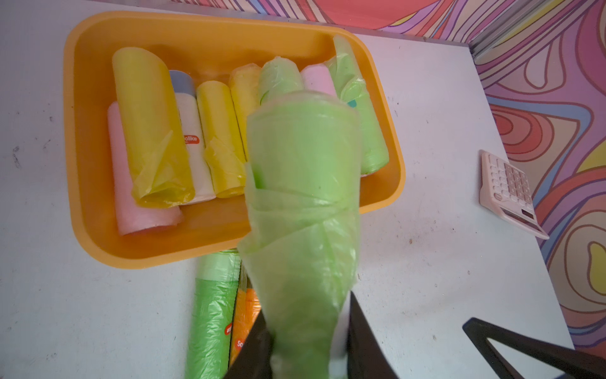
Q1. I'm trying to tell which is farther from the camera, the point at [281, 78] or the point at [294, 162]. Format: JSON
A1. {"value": "point at [281, 78]"}

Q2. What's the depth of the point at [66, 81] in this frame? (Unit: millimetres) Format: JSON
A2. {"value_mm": 192}

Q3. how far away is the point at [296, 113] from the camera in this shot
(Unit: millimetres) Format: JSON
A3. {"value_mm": 74}

